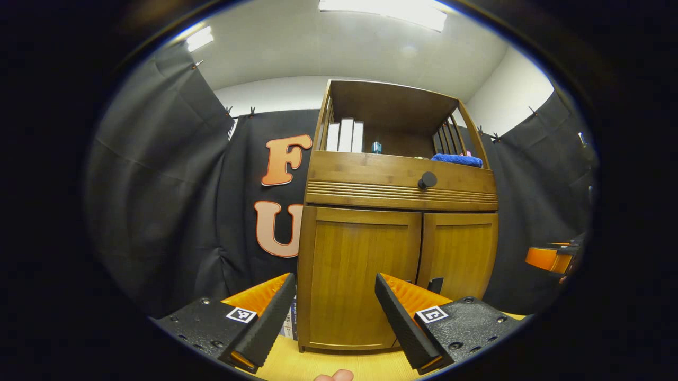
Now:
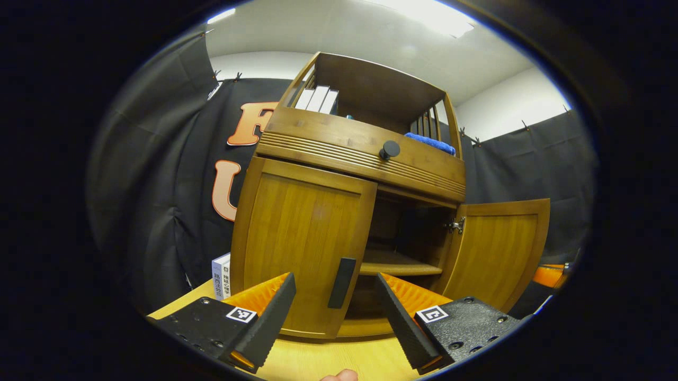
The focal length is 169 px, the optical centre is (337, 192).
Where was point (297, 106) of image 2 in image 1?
[329, 145]
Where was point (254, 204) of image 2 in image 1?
[314, 248]
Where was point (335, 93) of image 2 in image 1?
[360, 125]
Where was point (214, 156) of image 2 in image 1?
[251, 197]
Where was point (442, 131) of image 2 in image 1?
[463, 136]
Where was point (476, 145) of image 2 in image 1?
[496, 141]
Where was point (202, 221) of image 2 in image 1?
[248, 258]
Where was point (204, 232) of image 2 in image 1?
[252, 268]
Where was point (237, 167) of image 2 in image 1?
[277, 207]
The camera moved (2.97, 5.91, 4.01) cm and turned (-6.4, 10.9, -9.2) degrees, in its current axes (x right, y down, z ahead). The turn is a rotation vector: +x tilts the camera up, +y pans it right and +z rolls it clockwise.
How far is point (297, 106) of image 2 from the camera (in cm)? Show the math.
Same point in image 1: (329, 145)
Lens distortion: too large to triangulate
Depth: about 46.1 cm
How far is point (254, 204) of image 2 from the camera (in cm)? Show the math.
Same point in image 1: (314, 248)
Lens distortion: too large to triangulate
Depth: about 30.8 cm
